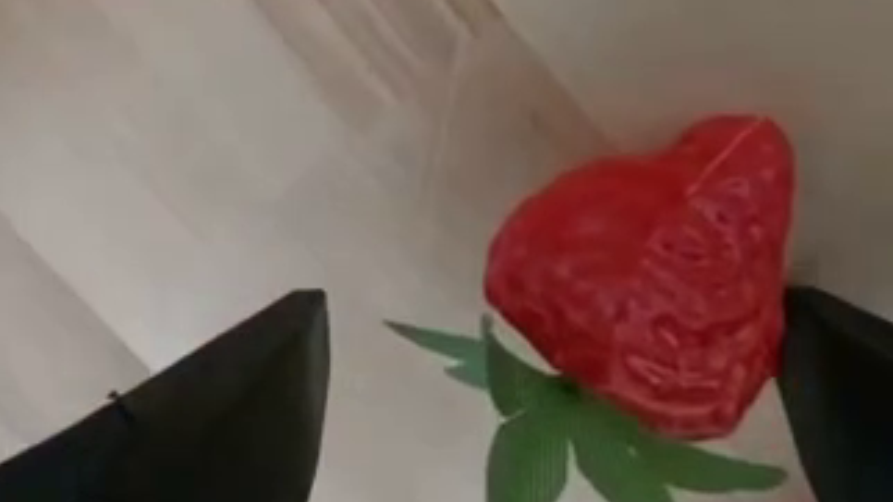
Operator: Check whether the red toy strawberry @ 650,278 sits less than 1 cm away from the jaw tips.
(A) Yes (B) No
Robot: B
